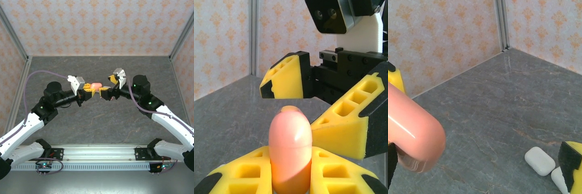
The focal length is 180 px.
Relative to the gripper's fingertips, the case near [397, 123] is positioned 3.9 cm left, 1.7 cm up and 0.0 cm forward.
